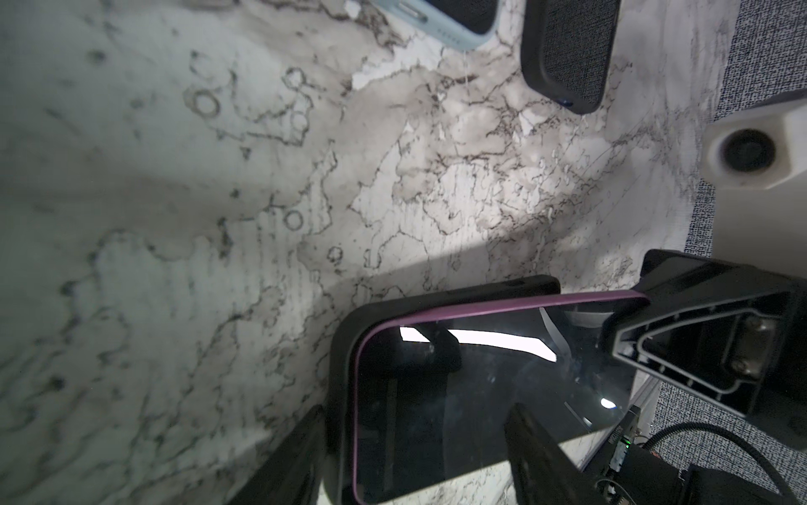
Where's the phone @ [458, 22] relative to the claw, left or right?
right

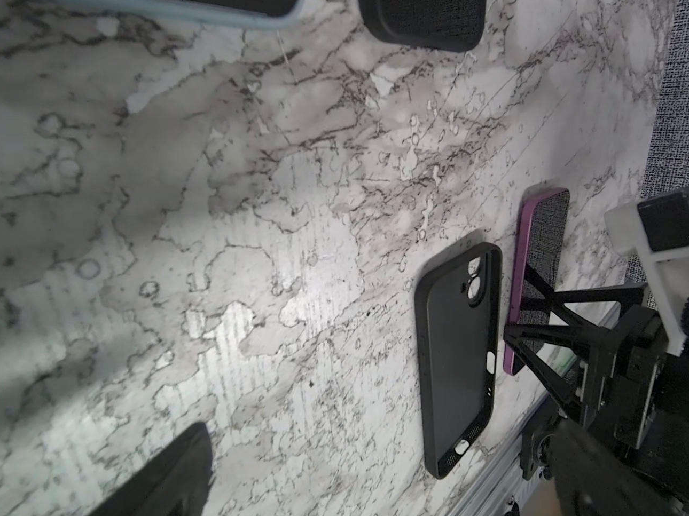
Where's the purple phone relative to the claw, left or right?
right

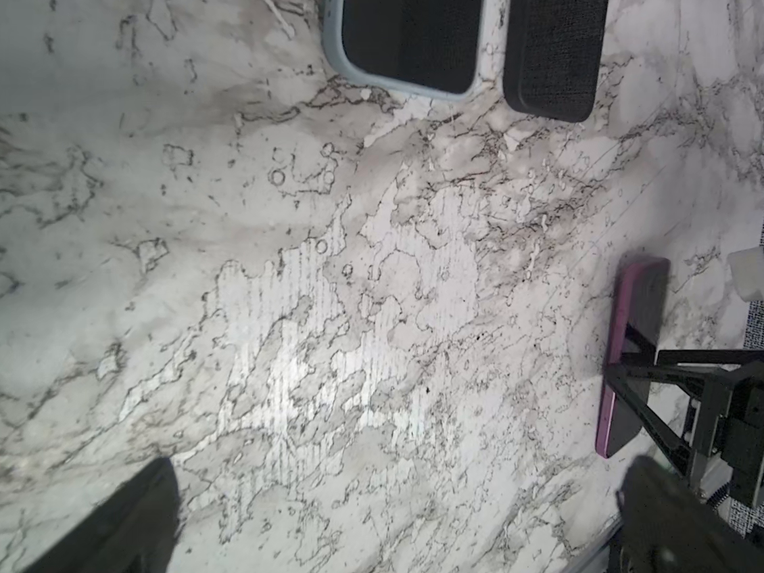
Where's the purple phone relative to the claw, left or right?
right

